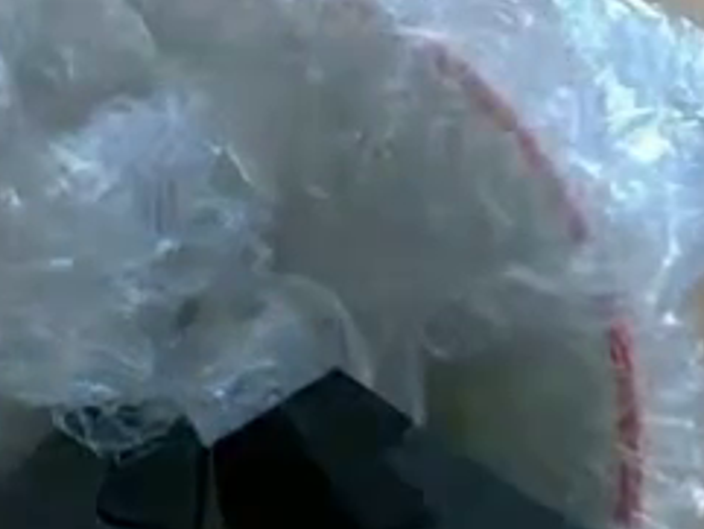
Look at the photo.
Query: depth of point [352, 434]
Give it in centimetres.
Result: 7.6 centimetres.
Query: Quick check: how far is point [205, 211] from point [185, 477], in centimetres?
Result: 3.7 centimetres.
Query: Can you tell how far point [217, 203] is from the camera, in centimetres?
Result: 9.9 centimetres.
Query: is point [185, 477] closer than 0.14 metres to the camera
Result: Yes.
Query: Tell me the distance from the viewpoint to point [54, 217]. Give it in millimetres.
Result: 94 millimetres.
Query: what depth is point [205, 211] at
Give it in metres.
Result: 0.098 metres.
